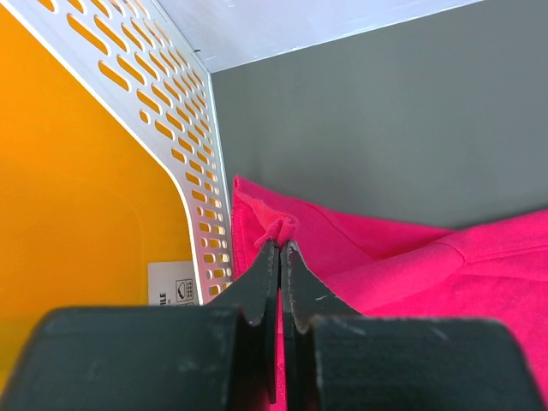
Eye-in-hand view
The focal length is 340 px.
Operator: Estimate the real-world distance between the perforated white basket at 183,154 and the spot at 339,118.
(1) 3.6 inches (2) 2.1 inches (3) 10.2 inches (4) 6.0 inches
Robot: 4
Operator: Estimate the real-world distance between the spot at 168,156 and the spot at 78,146.
(1) 1.3 inches (2) 2.6 inches
Robot: 2
Operator: Estimate the real-world distance between the spot at 132,170 and the spot at 425,220.
(1) 6.3 inches (2) 14.8 inches (3) 9.7 inches
Robot: 3
Operator: Estimate the real-world distance between the spot at 388,94 and the spot at 237,58.
(1) 12.8 inches (2) 6.0 inches (3) 2.8 inches (4) 27.5 inches
Robot: 2
